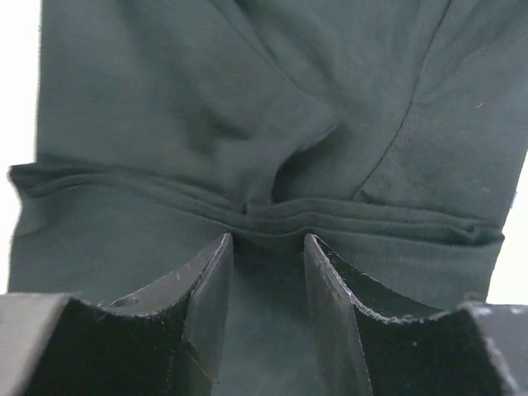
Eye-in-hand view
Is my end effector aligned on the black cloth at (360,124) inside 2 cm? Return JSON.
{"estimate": false}
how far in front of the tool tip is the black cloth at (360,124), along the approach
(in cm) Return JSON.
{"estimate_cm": 3.9}
